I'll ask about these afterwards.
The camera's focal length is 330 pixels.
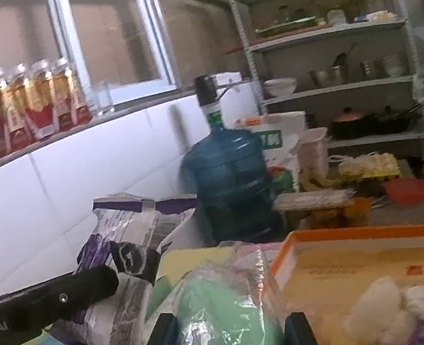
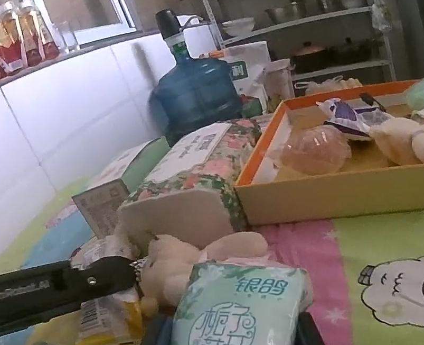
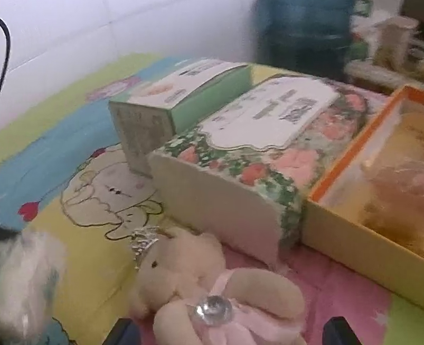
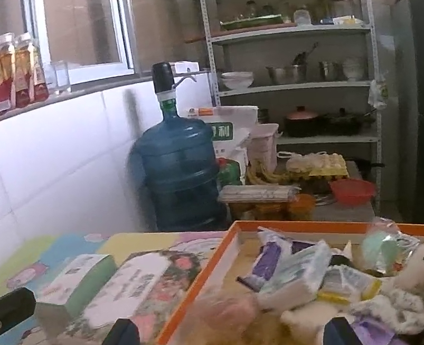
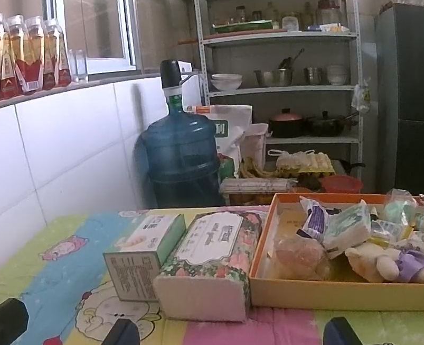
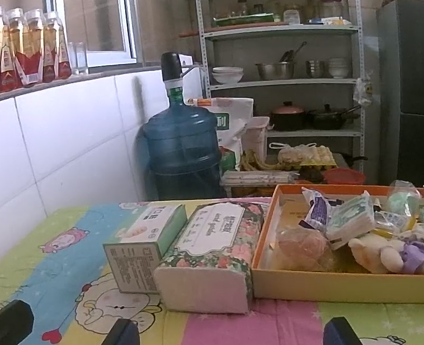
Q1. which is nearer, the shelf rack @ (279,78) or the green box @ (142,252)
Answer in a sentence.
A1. Weighing the shelf rack @ (279,78) against the green box @ (142,252) for camera distance, the nearer is the green box.

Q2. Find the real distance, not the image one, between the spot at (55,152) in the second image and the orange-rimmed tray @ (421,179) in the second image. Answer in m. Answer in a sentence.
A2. From the spot at (55,152) in the second image to the orange-rimmed tray @ (421,179) in the second image it is 0.67 m.

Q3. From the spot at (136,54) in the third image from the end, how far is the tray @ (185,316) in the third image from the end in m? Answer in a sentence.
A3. The distance from the spot at (136,54) in the third image from the end to the tray @ (185,316) in the third image from the end is 1.22 m.

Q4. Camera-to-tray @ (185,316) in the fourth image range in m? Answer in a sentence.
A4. Along the camera's viewing axis, the tray @ (185,316) in the fourth image is 0.28 m out.

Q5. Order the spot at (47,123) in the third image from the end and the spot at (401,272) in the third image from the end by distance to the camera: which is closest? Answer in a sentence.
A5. Of the spot at (47,123) in the third image from the end and the spot at (401,272) in the third image from the end, nearest the camera position is the spot at (401,272) in the third image from the end.

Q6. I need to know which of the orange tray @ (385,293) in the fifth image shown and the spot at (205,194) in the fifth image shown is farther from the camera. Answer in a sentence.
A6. Of the orange tray @ (385,293) in the fifth image shown and the spot at (205,194) in the fifth image shown, the one with the larger depth is the spot at (205,194) in the fifth image shown.

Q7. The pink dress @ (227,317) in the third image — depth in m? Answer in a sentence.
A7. The pink dress @ (227,317) in the third image lies at roughly 0.12 m from the camera.

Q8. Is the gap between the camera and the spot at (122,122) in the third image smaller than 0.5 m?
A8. yes

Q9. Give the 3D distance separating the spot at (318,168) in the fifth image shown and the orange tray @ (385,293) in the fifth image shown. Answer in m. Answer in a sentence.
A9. The Euclidean distance from the spot at (318,168) in the fifth image shown to the orange tray @ (385,293) in the fifth image shown measures 1.28 m.

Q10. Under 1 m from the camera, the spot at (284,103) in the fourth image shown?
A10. no

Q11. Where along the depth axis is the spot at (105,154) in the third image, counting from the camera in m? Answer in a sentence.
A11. The camera sees the spot at (105,154) in the third image at a depth of 0.29 m.

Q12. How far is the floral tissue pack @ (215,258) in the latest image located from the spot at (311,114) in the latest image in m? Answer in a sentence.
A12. A straight line from the floral tissue pack @ (215,258) in the latest image to the spot at (311,114) in the latest image would be 1.96 m long.

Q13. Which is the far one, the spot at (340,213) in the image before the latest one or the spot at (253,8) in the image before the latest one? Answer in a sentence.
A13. Comparing the spot at (340,213) in the image before the latest one with the spot at (253,8) in the image before the latest one, the object at greater depth is the spot at (253,8) in the image before the latest one.

